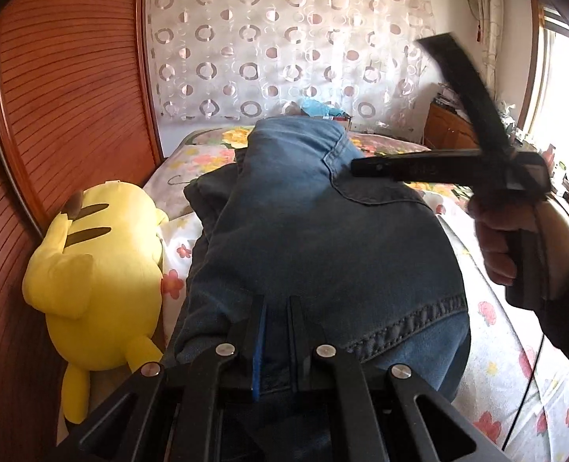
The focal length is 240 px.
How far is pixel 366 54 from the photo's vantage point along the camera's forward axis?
1.430 m

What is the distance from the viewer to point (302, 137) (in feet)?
0.538

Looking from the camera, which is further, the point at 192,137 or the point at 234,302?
the point at 192,137

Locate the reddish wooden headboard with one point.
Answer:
[67,91]

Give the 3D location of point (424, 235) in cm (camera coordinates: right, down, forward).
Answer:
(8.1, 0.1, 12.4)

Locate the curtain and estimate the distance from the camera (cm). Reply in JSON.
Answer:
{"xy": [284, 48], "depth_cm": 140.2}

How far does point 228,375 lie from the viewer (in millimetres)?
65

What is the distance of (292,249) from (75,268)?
32.2 cm

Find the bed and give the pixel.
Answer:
(492, 359)

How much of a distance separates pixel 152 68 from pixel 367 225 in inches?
80.82

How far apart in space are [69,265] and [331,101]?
6.383 ft

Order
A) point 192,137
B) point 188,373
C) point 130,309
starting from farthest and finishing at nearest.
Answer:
point 192,137
point 130,309
point 188,373

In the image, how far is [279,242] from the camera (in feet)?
0.406

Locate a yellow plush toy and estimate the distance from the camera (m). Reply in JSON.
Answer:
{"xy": [99, 268], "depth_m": 0.286}

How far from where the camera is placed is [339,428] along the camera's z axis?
0.149 feet

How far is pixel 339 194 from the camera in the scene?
14.6cm

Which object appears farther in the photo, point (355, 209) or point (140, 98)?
point (140, 98)

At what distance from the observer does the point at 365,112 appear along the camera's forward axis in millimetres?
1748

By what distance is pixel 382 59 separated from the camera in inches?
56.71

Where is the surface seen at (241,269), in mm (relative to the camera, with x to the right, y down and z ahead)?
(-21, 19, 117)

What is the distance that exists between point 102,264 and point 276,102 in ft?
5.758
